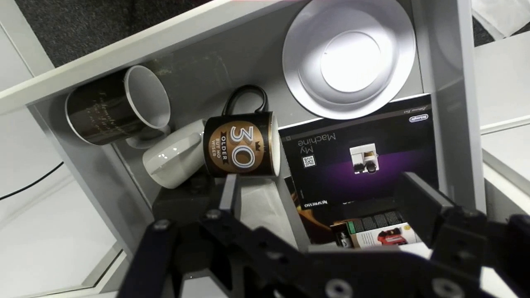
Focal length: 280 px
The object referred to as the NESPRESSO booklet at pixel (350, 155) is roughly 207 mm long.
Of the NESPRESSO booklet at pixel (350, 155) and the dark mug at pixel (242, 135), the shallower in depth is the dark mug.
The white mug at pixel (174, 158) is at a depth of 391 mm.
